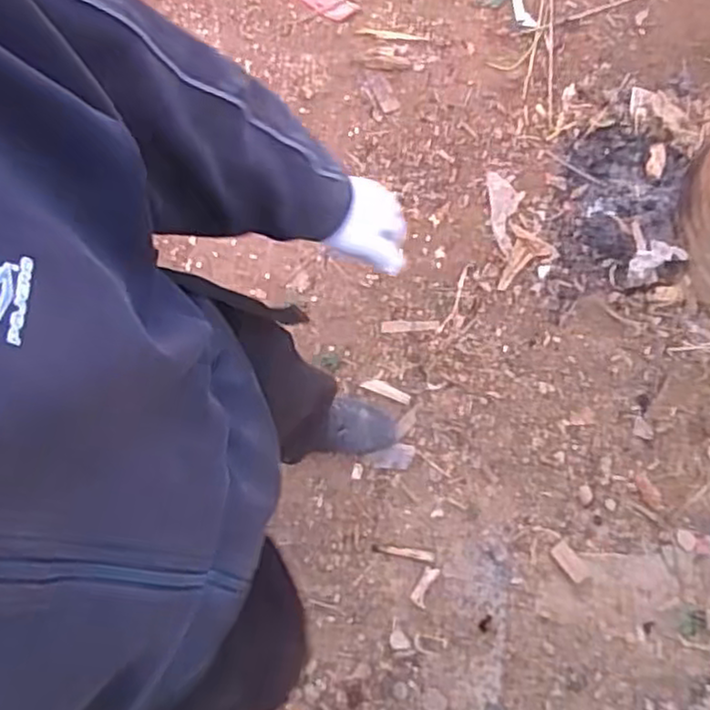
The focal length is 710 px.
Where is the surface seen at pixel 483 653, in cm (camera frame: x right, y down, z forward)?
(24.7, 55.0, 138.9)

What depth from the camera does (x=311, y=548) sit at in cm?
143.7

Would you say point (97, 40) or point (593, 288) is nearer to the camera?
point (97, 40)

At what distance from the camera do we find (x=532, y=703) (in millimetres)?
1375

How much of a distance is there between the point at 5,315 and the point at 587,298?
1.343m

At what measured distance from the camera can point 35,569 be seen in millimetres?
308

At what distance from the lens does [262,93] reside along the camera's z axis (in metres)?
0.553

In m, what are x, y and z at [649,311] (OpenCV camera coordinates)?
(0.622, -0.096, 1.448)

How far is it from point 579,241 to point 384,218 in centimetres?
85.2

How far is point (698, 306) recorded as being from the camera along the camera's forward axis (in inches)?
56.76

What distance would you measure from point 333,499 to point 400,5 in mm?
1060

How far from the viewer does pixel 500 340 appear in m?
1.464

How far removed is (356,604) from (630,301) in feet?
2.695

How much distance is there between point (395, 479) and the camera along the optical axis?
4.740 ft

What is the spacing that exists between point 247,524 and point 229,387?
99 mm

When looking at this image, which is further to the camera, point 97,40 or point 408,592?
point 408,592

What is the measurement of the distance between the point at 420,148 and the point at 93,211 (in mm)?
1210

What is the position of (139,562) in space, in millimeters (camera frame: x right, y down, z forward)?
(-106, 101, 373)

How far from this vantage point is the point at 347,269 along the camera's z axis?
1463 mm

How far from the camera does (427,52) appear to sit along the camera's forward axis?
147.5 cm
